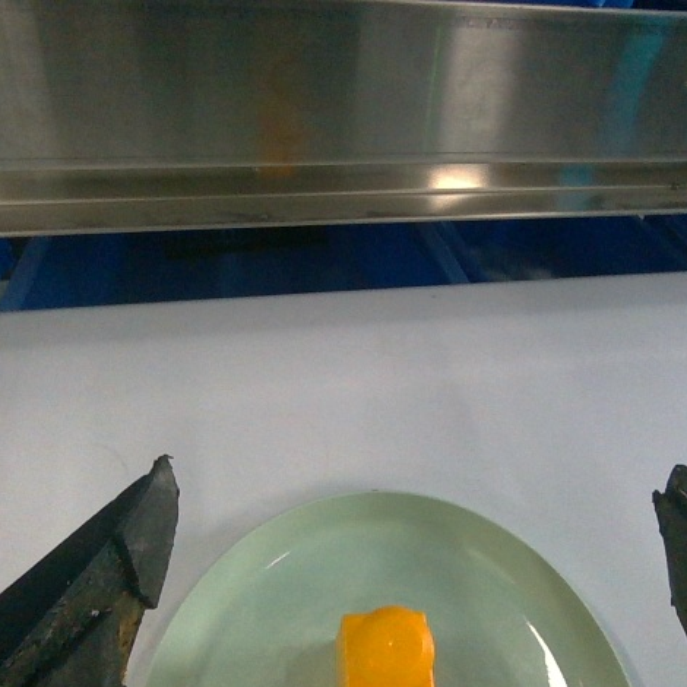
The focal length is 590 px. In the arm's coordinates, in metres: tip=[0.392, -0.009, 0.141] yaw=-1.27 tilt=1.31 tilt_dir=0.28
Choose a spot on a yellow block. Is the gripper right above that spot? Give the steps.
Yellow block: at (385, 655)
Where the gripper would land: below the picture
Error right in the picture ≈ 0.007 m
Error up in the picture ≈ 0.012 m
Picture right, in the arm's axes = (cos(yaw), sin(yaw)) = (cos(-1.27), sin(-1.27)) = (0.296, -0.955)
Picture up, in the arm's axes = (-sin(yaw), cos(yaw)) = (0.955, 0.296)
Move = error right × picture right + error up × picture up = 0.007 × (0.296, -0.955) + 0.012 × (0.955, 0.296) = (0.014, -0.003) m
Target = tip + move = (0.392, -0.009) + (0.014, -0.003) = (0.406, -0.012) m
Distance to move = √(0.014² + (-0.003)²) = 0.014 m
Lined up (within 0.02 m)? 0.014 < 0.02, so yes
